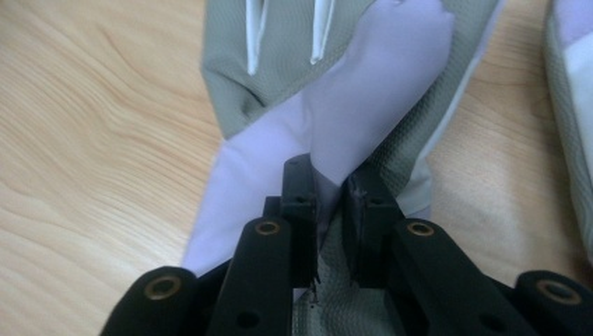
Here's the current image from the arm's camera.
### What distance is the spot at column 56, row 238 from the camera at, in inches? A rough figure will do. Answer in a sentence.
The estimated depth of the spot at column 56, row 238 from the camera is 6in.

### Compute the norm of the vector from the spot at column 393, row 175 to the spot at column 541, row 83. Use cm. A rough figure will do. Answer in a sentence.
The distance of the spot at column 393, row 175 from the spot at column 541, row 83 is about 9cm.

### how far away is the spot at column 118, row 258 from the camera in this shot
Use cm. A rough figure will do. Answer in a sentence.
Looking through the camera, the spot at column 118, row 258 is about 14cm away.

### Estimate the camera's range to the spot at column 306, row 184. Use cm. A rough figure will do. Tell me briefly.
The depth of the spot at column 306, row 184 is 8cm.

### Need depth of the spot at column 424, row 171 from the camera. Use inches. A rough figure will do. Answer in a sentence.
The distance between the lens and the spot at column 424, row 171 is 5in.

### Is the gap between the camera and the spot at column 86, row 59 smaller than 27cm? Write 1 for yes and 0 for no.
1

